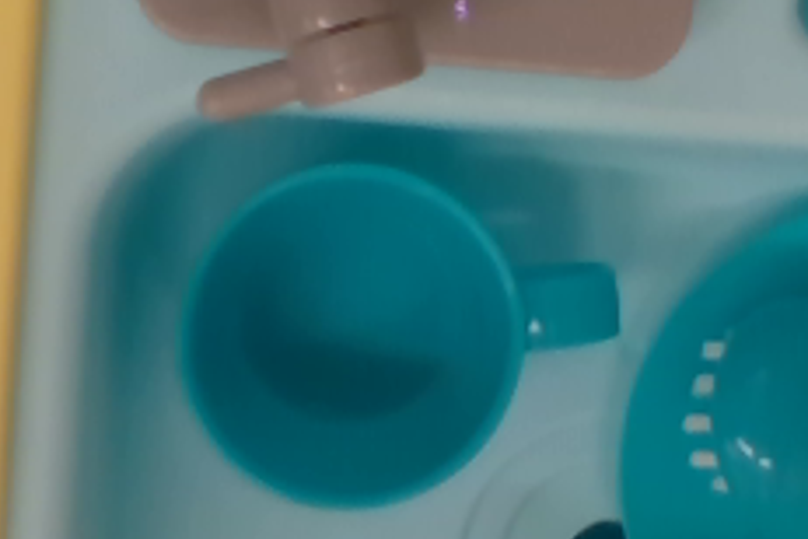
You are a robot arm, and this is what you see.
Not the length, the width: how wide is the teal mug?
about 5.7 centimetres
